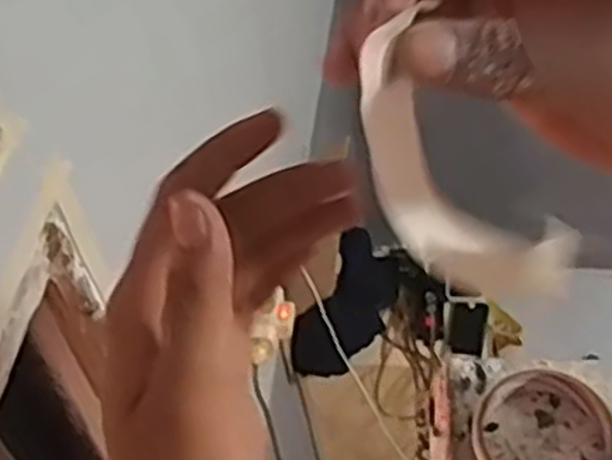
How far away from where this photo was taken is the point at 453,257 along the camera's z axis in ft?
1.020

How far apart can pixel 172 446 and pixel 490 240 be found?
5.15 inches

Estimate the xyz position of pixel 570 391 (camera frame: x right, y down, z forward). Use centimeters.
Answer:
(16.7, 10.2, 54.6)

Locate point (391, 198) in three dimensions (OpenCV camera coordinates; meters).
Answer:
(0.029, -0.011, 0.291)

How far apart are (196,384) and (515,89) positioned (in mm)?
134

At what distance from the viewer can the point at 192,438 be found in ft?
0.922

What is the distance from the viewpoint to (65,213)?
660 millimetres

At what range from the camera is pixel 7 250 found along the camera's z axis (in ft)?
1.895

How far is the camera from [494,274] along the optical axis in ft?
1.040

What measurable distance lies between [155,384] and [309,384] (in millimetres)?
1499

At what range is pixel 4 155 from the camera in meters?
0.559

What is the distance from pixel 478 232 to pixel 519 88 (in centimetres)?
8.3

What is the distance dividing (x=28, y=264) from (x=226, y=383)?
364 millimetres

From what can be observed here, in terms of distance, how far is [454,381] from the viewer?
0.569 m

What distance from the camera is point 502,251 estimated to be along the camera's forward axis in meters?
0.317

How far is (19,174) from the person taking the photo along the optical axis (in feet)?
1.903

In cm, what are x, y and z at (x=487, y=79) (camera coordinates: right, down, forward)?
(5.2, -4.3, 24.4)

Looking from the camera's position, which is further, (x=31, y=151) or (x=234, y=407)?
(x=31, y=151)

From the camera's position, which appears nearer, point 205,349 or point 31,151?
point 205,349

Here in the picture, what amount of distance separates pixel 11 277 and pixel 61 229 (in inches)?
2.85
